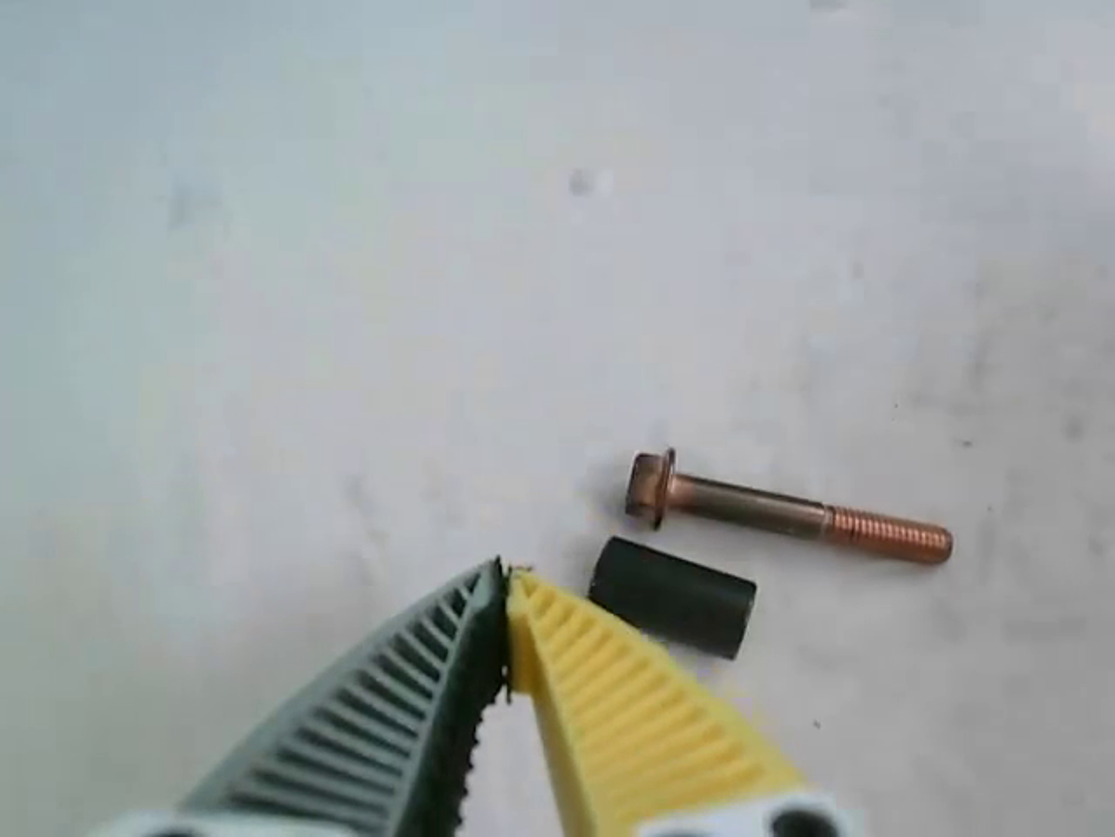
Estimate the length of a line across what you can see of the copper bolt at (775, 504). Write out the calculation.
Physical span ≈ 7.2 cm
Endpoints: (630, 483), (947, 529)
Apparent span = √((947 - 630)² + (529 - 483)²) = 320 px
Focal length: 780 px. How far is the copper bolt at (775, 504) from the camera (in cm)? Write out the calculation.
Distance from the camera = focal length × physical span / apparent span = 780 × 7.2 / 320 = 17.6 cm
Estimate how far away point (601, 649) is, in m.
0.105
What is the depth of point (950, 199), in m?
0.235
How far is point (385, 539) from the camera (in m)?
0.197
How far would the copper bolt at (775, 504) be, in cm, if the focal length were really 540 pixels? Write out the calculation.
Distance from the camera = focal length × physical span / apparent span = 540 × 7.2 / 320 = 12.2 cm
